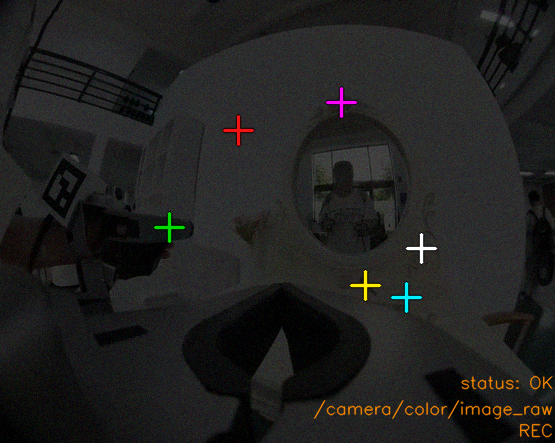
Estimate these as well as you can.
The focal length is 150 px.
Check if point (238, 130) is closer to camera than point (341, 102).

nope

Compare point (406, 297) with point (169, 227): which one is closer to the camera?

point (169, 227)

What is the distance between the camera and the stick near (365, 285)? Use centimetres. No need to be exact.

48 centimeters

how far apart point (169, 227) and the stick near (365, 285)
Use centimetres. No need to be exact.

58 centimeters

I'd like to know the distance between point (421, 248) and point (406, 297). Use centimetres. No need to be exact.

18 centimeters

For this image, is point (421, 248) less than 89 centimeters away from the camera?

yep

